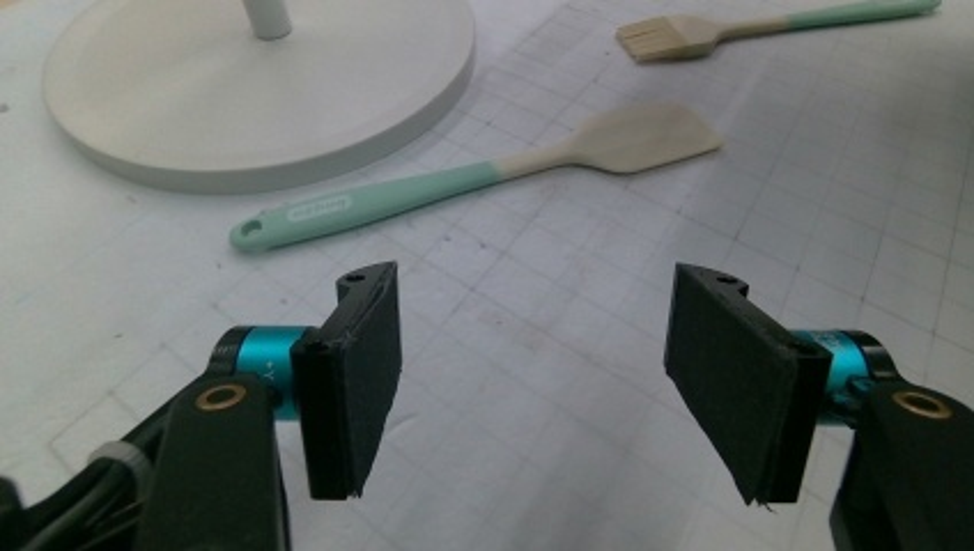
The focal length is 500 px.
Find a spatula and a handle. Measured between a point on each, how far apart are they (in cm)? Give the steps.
Spatula: pixel (635, 138), depth ≈ 22.7 cm
Handle: pixel (338, 212), depth ≈ 19.1 cm
Gap in the image plane ≈ 13.0 cm
Depth gap = 22.7 − 19.1 = 3.6 cm
Distance = √(gap in the image plane² + depth gap²) = √(13.0² + 3.6²) = 13.5 cm
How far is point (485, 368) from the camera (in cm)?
16.3
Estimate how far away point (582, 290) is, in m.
0.18
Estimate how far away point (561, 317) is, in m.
0.17
